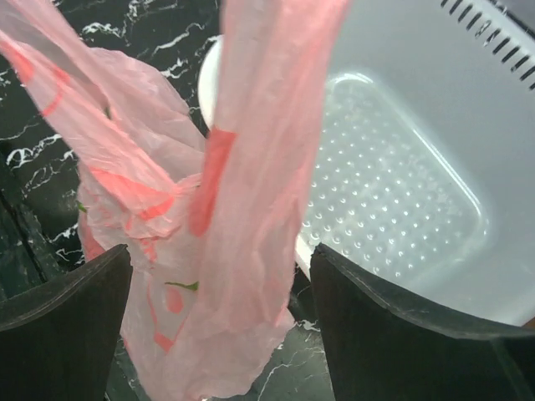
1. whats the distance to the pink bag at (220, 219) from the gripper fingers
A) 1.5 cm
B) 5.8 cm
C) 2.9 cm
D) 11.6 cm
A
